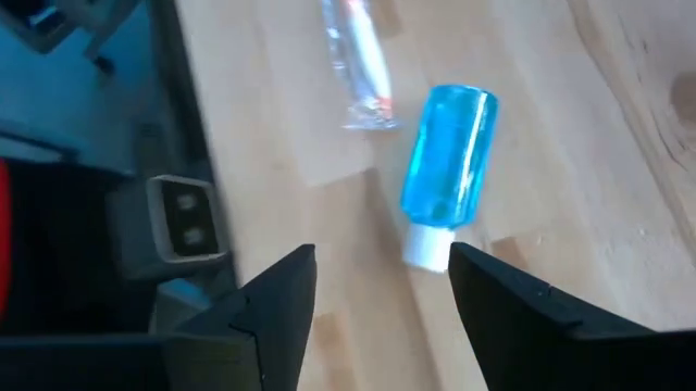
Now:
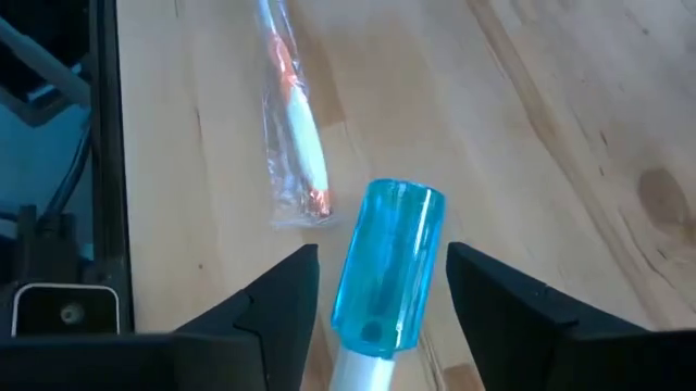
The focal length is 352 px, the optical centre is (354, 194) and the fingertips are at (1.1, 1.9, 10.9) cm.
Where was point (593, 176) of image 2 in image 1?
[630, 81]
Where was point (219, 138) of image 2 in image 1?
[286, 51]
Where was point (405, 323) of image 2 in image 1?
[462, 203]
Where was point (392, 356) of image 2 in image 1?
[453, 229]
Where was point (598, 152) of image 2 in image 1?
[638, 59]
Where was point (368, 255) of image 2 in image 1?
[432, 149]
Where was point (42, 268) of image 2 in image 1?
[151, 165]
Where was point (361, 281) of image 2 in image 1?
[428, 171]
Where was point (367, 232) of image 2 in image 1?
[430, 131]
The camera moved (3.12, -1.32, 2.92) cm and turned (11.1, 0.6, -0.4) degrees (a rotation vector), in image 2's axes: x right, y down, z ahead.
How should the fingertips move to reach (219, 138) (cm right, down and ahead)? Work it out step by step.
In image 1: (286, 51)
Lens distortion: small
With the camera's turn undone = (286, 51) rotated by (-11.1, -0.6, 0.4) degrees = (287, 125)
Parallax in x = 287 - 219 = 68 px
Pixels from centre = 287 - 354 = -67 px
Depth = (focal length · move right - pixels from centre · move ahead) / parallax = (352 · 3.12 - (-67) · 2.92) / 68 = (1098.24 - (-195.64)) / 68 = 1293.88 / 68 = 19.0 cm
Right of the camera = (x - centre x) · depth / focal length = (219 - 354) · 19.0 / 352 = -7.3 cm
Down from the camera = (y - centre y) · depth / focal length = (138 - 194) · 19.0 / 352 = -3.0 cm
From the fingertips = (right, down, depth) - fingertips = (-7.3, -3.0, 19.0) - (1.1, 1.9, 10.9) = (-8.4, -4.9, 8.1) cm
If I closed now, would that point be between the fingertips? no
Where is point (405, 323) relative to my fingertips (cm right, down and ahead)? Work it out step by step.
In image 1: (462, 203)
Lens distortion: small
With the camera's turn undone = (462, 203) rotated by (-11.1, -0.6, 0.4) degrees = (460, 273)
Parallax in x = 460 - 405 = 55 px
Pixels from centre = 460 - 354 = 106 px
Depth = (focal length · move right - pixels from centre · move ahead) / parallax = (352 · 3.12 - 106 · 2.92) / 55 = (1098.24 - 309.52) / 55 = 788.72 / 55 = 14.3 cm
Right of the camera = (x - centre x) · depth / focal length = (405 - 354) · 14.3 / 352 = 2.1 cm
Down from the camera = (y - centre y) · depth / focal length = (323 - 194) · 14.3 / 352 = 5.2 cm
From the fingertips = (right, down, depth) - fingertips = (2.1, 5.2, 14.3) - (1.1, 1.9, 10.9) = (1.0, 3.3, 3.4) cm
If I closed now, would that point be between the fingertips? no
